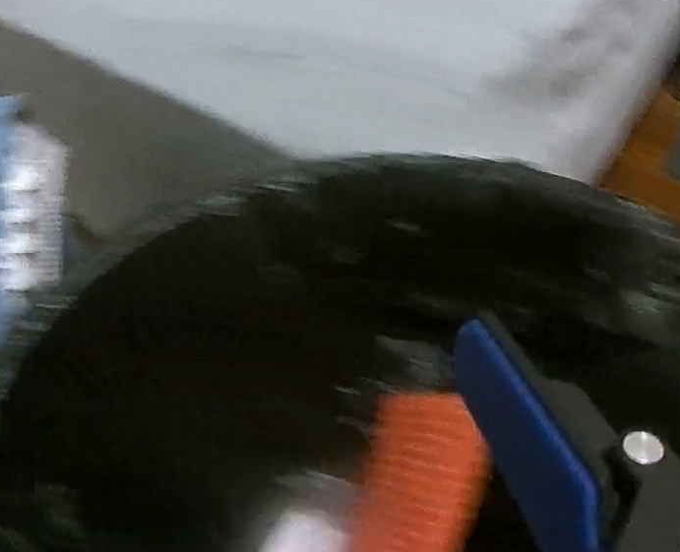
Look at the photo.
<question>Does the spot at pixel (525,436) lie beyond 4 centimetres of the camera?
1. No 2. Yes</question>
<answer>2</answer>
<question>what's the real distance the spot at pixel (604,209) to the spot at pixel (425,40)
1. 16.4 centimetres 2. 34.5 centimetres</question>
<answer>2</answer>
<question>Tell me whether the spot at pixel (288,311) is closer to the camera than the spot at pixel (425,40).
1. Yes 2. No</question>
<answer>1</answer>
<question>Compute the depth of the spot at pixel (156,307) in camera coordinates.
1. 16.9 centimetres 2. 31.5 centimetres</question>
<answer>2</answer>
